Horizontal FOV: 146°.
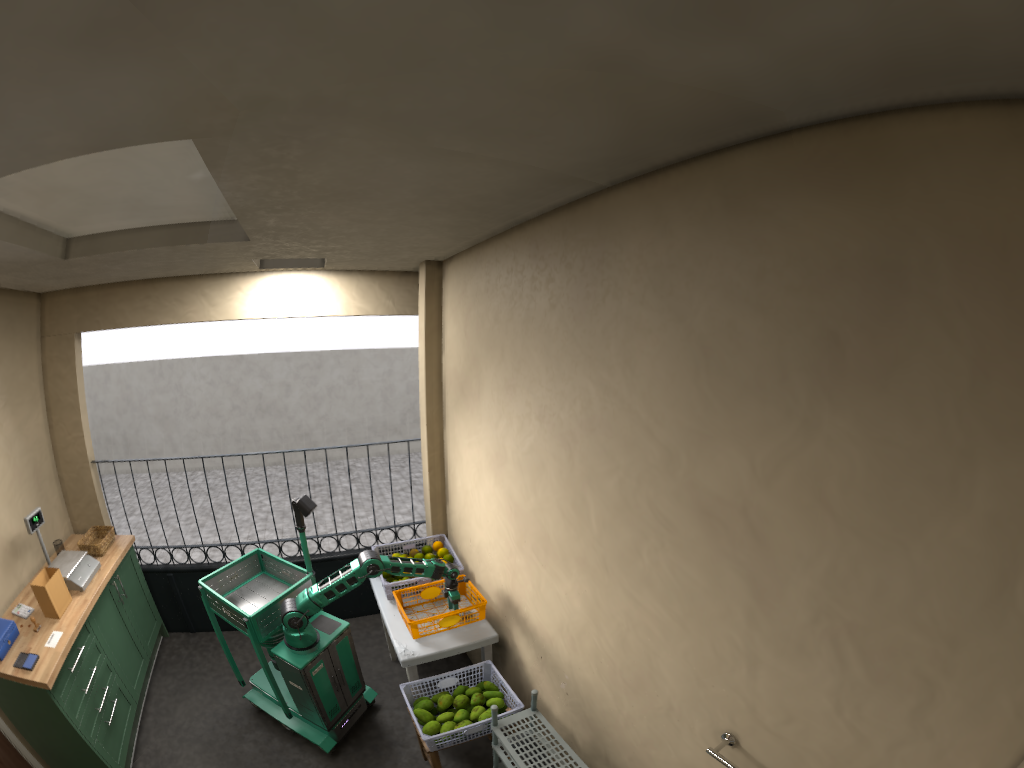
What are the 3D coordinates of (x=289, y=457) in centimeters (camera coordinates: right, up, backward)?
(-377.0, -124.5, -604.2)

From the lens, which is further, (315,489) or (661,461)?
(315,489)

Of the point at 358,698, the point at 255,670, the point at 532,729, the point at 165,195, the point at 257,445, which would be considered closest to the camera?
the point at 165,195

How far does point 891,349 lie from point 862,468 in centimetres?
20.1

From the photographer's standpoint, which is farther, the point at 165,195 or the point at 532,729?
the point at 532,729

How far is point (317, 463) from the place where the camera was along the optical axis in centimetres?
622.0

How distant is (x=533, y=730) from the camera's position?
1129 mm

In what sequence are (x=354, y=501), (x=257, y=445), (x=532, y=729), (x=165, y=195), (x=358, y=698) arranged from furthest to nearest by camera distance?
1. (x=257, y=445)
2. (x=354, y=501)
3. (x=358, y=698)
4. (x=532, y=729)
5. (x=165, y=195)

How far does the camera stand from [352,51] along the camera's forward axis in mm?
398

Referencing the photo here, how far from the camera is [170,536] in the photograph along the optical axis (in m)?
3.21

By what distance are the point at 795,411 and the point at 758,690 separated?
64.1 cm

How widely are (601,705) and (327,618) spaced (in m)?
1.39

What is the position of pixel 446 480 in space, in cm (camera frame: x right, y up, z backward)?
(-39.7, -58.6, -237.7)

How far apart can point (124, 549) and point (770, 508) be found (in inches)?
127.72

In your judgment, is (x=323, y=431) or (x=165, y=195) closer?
(x=165, y=195)

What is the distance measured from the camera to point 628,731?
0.96 meters

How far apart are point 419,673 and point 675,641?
6.845 feet

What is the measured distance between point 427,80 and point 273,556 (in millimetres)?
2265

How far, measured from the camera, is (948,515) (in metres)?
0.33

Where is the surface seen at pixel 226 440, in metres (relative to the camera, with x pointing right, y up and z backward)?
(-4.734, -0.937, -5.479)

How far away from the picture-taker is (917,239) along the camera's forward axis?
14.31 inches

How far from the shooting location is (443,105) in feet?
1.92

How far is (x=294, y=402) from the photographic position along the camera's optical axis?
6005 millimetres
